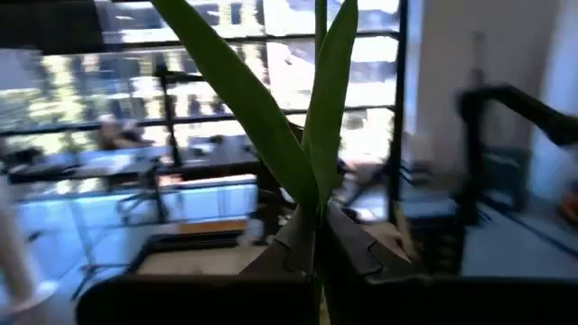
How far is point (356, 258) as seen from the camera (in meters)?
0.066

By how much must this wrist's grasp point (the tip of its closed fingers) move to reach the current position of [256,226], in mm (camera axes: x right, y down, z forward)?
(-127, 180, 854)

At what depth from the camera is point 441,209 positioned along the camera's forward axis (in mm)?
976

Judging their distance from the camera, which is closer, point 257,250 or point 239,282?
point 239,282

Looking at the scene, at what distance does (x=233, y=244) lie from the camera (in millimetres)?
875

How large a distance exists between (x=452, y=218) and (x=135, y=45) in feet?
8.780

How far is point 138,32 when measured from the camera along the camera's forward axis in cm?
244.5

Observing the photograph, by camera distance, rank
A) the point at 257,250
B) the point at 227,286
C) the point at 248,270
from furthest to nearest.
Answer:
the point at 257,250 → the point at 248,270 → the point at 227,286

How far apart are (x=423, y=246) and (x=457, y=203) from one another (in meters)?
0.188

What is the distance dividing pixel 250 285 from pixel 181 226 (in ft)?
3.434

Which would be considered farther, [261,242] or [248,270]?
[261,242]

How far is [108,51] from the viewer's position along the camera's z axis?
8.109ft

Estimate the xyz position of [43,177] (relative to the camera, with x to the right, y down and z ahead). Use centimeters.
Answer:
(-172.0, 8.2, 200.6)

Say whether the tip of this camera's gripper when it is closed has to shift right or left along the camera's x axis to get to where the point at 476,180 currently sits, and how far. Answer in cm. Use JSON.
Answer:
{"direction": "right", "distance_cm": 56.3}

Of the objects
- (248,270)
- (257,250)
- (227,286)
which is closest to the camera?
(227,286)

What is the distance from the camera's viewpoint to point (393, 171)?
89.0cm

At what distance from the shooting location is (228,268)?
0.777m

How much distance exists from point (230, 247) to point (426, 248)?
616 millimetres

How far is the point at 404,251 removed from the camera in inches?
31.50

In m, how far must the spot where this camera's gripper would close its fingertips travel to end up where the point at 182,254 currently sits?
0.849

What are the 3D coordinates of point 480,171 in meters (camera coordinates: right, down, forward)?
(0.580, 0.020, 0.893)

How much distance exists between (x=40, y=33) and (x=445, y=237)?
3262 mm

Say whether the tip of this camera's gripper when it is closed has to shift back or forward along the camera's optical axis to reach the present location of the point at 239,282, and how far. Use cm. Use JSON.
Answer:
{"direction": "back", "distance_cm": 7.5}

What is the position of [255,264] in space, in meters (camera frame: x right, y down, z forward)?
(-0.008, 0.021, 0.061)

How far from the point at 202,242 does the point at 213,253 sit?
6.2 centimetres

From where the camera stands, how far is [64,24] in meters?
2.406
